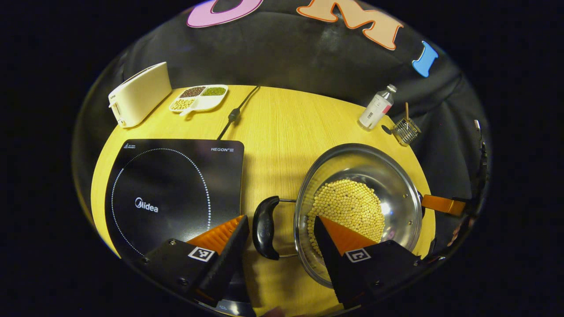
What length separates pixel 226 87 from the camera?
1.125 ft

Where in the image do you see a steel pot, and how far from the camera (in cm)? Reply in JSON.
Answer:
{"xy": [397, 185], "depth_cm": 19.7}

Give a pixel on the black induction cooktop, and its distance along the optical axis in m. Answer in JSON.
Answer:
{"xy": [172, 189], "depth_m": 0.128}

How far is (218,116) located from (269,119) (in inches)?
4.68

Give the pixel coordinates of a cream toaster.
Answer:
[139,93]

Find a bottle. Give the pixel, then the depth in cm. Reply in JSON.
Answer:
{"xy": [376, 108], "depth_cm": 29.7}

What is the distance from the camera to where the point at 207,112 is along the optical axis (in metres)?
0.29

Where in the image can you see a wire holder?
(406,130)

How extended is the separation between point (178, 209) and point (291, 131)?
0.856 feet

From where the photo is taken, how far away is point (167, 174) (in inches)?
5.33

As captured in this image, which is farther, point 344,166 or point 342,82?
point 342,82

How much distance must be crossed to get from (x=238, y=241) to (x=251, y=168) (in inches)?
5.60

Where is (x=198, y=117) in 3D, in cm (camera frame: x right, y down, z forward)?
(-19.5, -12.0, 27.2)

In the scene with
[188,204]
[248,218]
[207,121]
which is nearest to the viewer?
[188,204]

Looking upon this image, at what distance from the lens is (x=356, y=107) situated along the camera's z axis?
44.4cm

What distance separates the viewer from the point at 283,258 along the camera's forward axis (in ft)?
0.48

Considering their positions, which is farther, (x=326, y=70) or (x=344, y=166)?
(x=326, y=70)

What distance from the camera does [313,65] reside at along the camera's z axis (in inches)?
12.79

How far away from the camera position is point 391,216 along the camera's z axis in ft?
0.62

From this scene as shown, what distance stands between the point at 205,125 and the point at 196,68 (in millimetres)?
291

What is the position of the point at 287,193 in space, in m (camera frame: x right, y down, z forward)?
(0.009, 0.054, 0.213)

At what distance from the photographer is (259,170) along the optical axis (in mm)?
227
